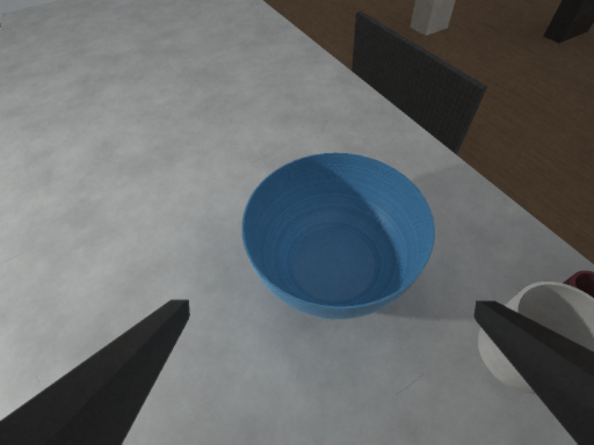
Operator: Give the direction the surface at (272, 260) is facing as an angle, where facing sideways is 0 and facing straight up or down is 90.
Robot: around 35 degrees
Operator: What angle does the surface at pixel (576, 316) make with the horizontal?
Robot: around 89 degrees
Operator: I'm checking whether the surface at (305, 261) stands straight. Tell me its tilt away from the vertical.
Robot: around 90 degrees
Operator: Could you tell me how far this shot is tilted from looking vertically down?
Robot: around 36 degrees
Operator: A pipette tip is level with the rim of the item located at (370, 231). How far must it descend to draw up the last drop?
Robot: around 87 mm
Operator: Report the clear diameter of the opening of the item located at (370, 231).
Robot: around 175 mm
